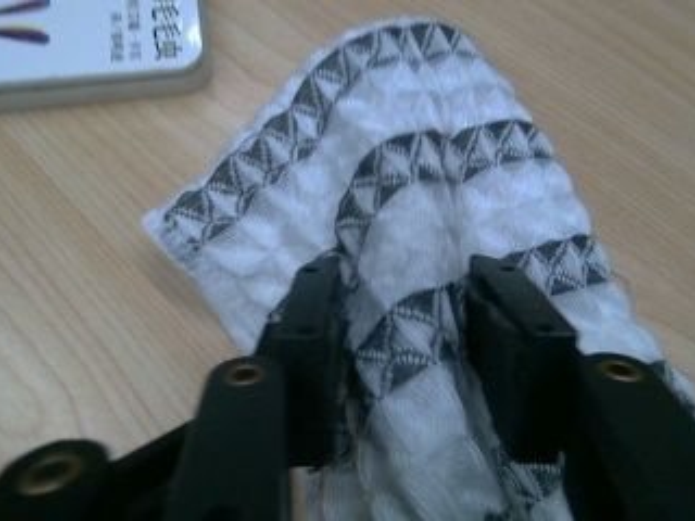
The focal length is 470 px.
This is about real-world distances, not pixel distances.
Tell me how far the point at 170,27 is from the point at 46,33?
3.7 cm

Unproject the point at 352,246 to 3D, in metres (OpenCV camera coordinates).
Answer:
(0.001, -0.003, 0.103)

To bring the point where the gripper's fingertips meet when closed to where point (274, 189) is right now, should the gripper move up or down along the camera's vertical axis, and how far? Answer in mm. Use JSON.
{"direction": "up", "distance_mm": 25}

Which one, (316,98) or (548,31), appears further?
(548,31)

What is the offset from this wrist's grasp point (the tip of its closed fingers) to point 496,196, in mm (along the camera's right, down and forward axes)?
(25, -23, 8)

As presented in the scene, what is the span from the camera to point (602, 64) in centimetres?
17.3

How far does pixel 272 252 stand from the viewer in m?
0.113

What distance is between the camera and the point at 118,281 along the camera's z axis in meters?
0.129

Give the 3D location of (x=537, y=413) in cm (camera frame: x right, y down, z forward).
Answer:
(2.9, 2.3, 7.0)

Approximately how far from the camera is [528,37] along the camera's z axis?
0.579 ft

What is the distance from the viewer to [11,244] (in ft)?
0.433

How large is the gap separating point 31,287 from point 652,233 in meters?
0.180

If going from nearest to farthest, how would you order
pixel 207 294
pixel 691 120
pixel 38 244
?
pixel 207 294
pixel 38 244
pixel 691 120

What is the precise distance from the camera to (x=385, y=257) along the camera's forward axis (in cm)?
9.5

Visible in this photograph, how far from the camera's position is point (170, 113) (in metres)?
0.153

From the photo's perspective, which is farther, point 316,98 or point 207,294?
point 316,98

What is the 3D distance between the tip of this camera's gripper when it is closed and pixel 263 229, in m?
0.037

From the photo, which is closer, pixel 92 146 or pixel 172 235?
pixel 172 235

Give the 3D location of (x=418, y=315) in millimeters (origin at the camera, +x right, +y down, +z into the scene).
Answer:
(13, 10, 89)

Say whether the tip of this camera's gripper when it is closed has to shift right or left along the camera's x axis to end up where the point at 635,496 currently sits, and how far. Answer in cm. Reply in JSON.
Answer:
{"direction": "right", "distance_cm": 1.6}

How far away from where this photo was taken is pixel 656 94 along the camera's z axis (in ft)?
0.551

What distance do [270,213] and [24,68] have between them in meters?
0.093

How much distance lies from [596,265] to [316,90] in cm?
8.8

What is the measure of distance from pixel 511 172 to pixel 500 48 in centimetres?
7.6

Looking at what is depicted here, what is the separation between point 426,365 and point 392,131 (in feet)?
0.196

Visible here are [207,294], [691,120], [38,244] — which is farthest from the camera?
[691,120]

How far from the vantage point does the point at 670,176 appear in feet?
0.500
